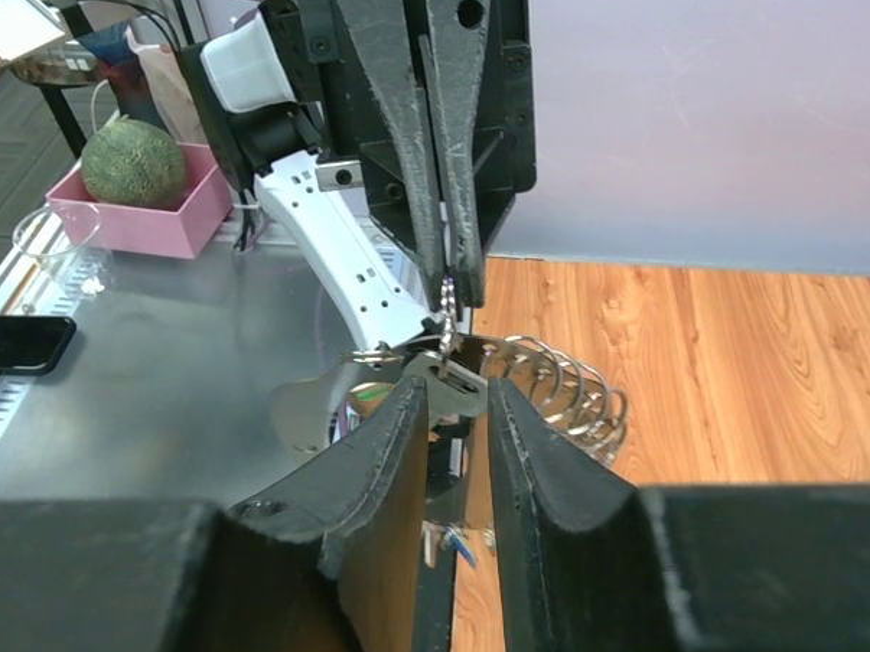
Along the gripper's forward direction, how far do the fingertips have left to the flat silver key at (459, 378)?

Around 1 centimetre to go.

